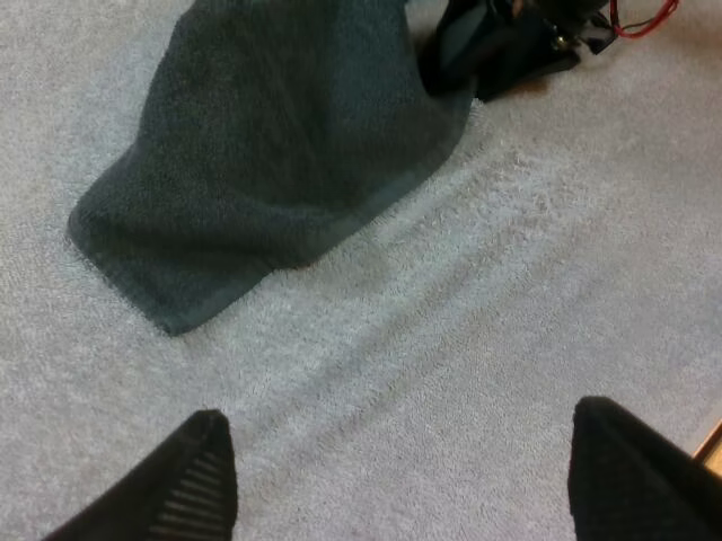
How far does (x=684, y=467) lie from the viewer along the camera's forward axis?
0.08 metres

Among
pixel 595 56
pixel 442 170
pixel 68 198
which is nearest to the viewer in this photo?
pixel 68 198

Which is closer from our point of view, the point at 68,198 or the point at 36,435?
the point at 36,435

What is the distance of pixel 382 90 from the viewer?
1.332 ft

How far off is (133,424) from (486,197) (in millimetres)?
246

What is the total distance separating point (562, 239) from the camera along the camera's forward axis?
437mm

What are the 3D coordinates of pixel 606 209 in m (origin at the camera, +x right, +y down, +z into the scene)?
(0.150, -0.048, 0.453)

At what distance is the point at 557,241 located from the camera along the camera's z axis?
435 millimetres

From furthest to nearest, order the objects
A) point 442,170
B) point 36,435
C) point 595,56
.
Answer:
point 595,56 → point 442,170 → point 36,435

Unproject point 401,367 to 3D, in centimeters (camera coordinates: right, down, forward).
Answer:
(1.3, 4.7, 38.0)

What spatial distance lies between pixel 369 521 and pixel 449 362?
0.10 metres

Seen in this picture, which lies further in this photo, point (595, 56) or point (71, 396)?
point (595, 56)

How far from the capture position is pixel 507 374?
0.39m

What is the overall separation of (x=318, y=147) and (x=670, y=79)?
0.943 ft

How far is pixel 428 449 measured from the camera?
1.196 feet

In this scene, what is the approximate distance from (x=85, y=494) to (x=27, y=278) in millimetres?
115

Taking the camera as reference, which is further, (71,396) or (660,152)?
(660,152)

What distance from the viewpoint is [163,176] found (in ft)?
1.14

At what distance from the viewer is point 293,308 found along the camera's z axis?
1.246ft

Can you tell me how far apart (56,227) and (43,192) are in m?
0.02

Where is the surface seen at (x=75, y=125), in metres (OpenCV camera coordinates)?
(-0.173, -0.090, 0.397)

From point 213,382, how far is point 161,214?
89 mm

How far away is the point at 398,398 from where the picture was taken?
0.37 metres
